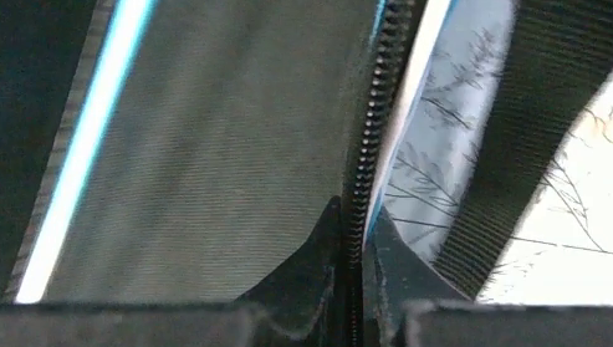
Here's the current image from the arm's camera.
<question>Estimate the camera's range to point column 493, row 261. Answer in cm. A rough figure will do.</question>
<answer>18 centimetres.</answer>
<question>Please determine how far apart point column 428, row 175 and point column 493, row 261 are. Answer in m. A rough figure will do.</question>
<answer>0.04 metres.</answer>
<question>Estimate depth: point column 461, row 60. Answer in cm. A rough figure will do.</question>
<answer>17 centimetres.</answer>
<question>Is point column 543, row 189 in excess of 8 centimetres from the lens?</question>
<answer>Yes.</answer>
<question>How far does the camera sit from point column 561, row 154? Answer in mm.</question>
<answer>160 millimetres.</answer>
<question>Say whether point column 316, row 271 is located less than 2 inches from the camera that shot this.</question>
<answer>No.</answer>
